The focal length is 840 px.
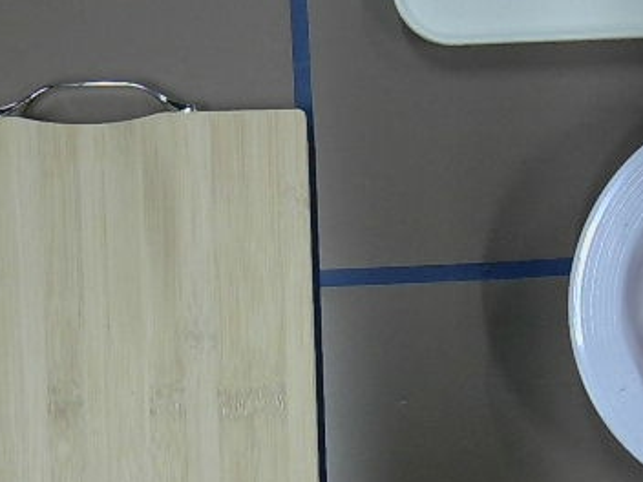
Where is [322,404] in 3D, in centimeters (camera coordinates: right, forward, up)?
(0.0, 48.0, -9.4)

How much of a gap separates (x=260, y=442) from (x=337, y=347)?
0.069 metres

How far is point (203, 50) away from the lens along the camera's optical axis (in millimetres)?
490

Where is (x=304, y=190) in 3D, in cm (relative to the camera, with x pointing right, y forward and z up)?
(-0.9, 47.4, 2.8)

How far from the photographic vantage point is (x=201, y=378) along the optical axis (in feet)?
1.540

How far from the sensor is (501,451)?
47.8cm

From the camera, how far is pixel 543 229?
481 mm

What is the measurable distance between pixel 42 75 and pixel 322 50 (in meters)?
0.158

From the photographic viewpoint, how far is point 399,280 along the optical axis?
18.99 inches

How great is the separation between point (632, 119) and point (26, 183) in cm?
34.1

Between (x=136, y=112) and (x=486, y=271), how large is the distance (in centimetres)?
21.8

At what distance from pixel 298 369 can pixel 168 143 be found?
14.4 centimetres

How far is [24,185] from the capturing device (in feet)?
1.561

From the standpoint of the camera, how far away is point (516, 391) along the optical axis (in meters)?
0.479

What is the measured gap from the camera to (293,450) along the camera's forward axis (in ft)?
1.536

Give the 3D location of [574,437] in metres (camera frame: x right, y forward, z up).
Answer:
(0.147, 0.477, -0.114)

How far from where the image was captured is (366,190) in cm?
48.4
